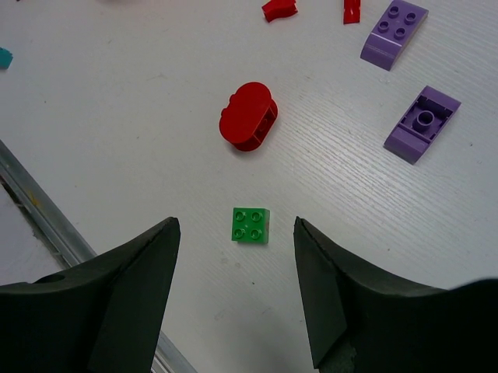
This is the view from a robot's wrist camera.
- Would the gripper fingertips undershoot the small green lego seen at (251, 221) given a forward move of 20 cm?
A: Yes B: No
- B
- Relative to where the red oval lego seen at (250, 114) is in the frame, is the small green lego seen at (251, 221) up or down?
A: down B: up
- A
